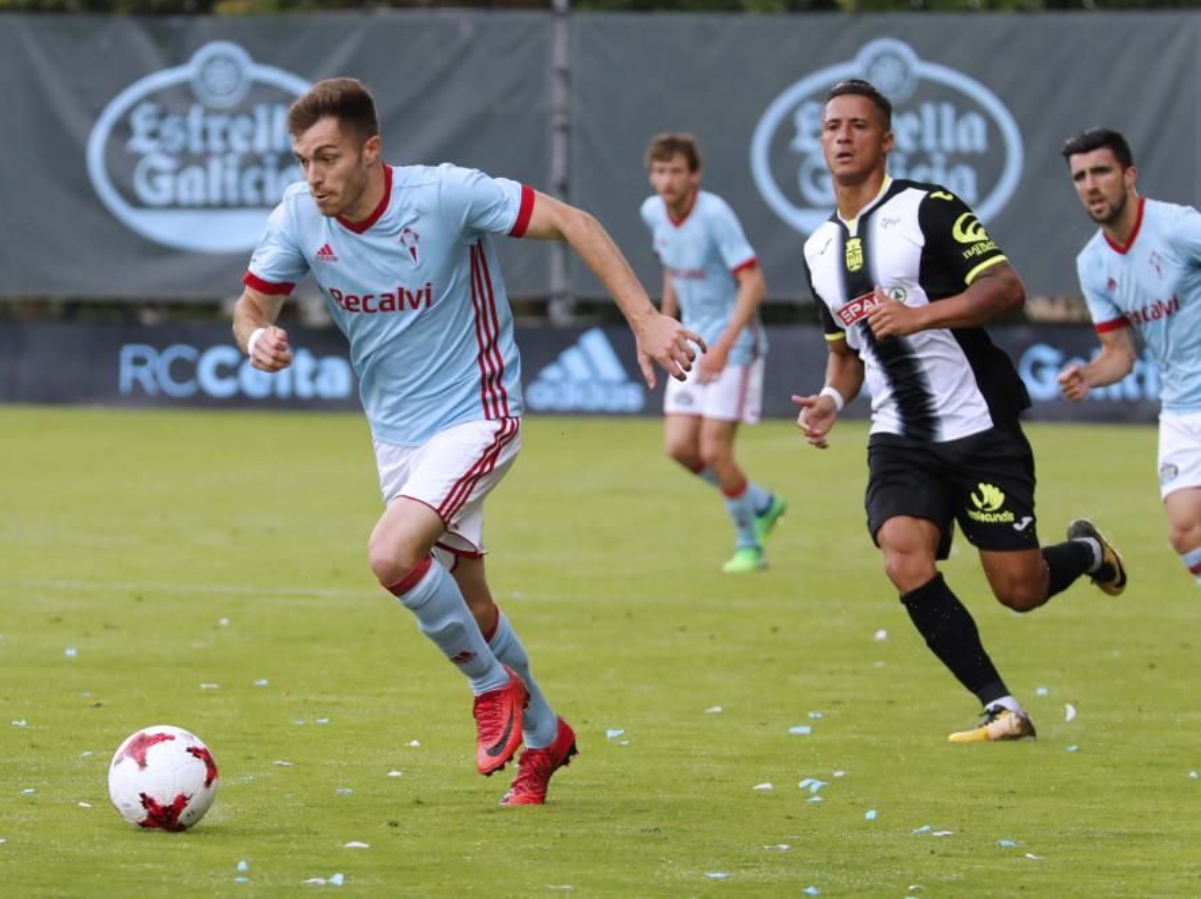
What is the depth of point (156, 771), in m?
12.977
